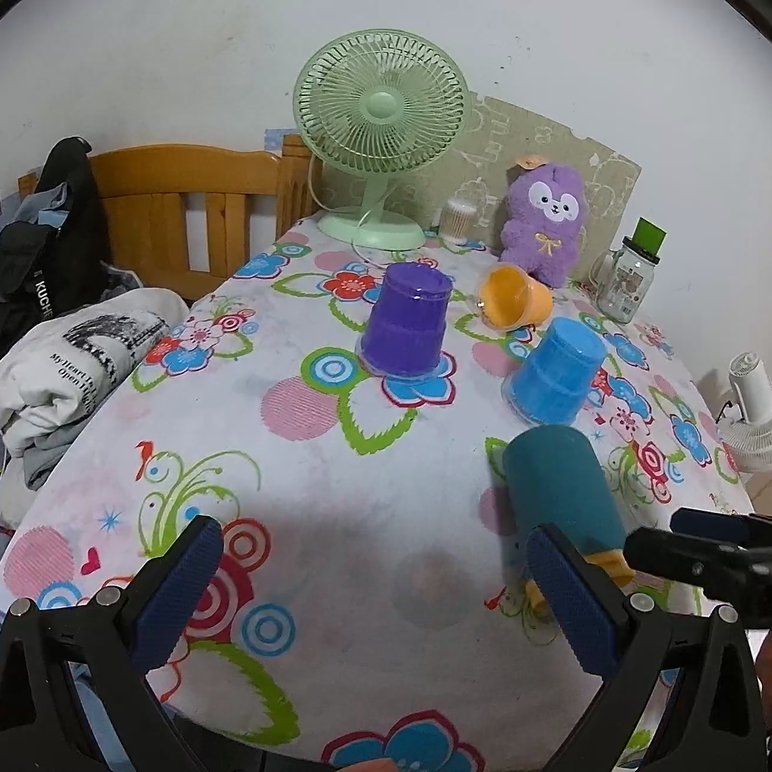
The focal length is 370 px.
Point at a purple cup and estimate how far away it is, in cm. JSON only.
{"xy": [403, 336], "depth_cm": 26.9}
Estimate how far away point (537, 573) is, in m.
0.099
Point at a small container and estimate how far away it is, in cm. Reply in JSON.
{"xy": [621, 293], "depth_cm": 47.1}
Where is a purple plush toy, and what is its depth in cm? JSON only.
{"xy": [545, 199], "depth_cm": 46.1}
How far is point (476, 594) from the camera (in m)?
0.182
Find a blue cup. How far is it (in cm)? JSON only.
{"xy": [548, 389], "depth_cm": 26.1}
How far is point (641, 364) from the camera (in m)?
0.421
